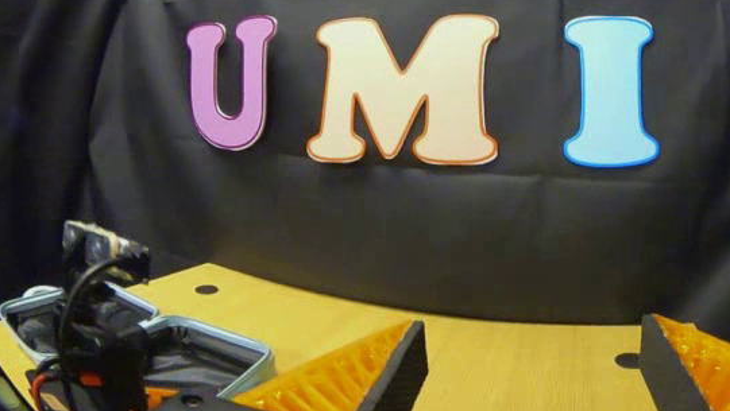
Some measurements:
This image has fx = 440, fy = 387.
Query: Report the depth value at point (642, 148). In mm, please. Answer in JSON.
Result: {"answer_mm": 612}
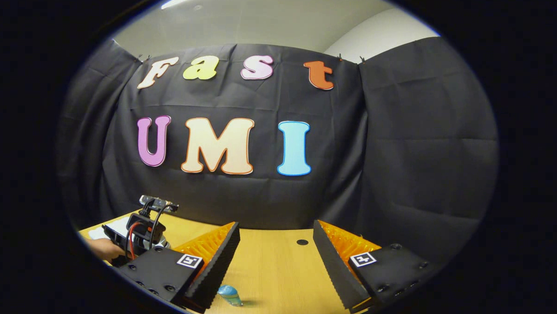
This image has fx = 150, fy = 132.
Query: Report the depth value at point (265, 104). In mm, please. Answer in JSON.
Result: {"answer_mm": 661}
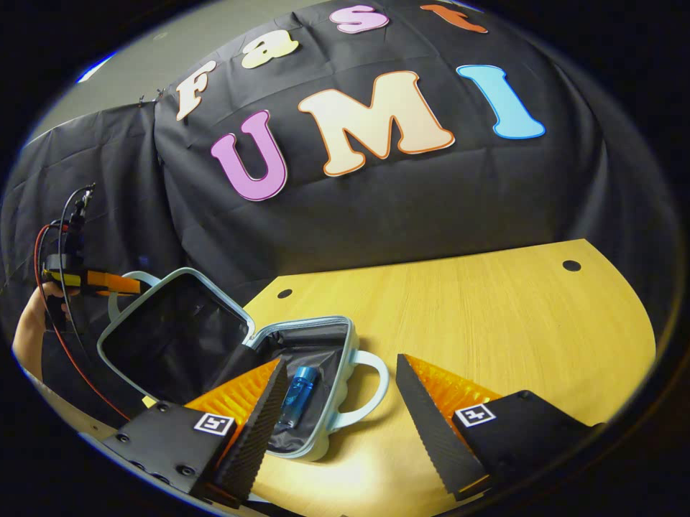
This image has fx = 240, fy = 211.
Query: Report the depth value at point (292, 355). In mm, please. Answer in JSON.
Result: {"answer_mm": 411}
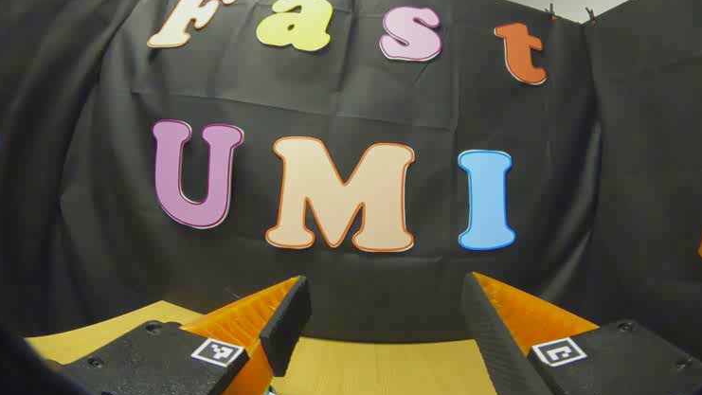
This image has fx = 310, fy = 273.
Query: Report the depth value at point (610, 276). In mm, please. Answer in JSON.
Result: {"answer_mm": 598}
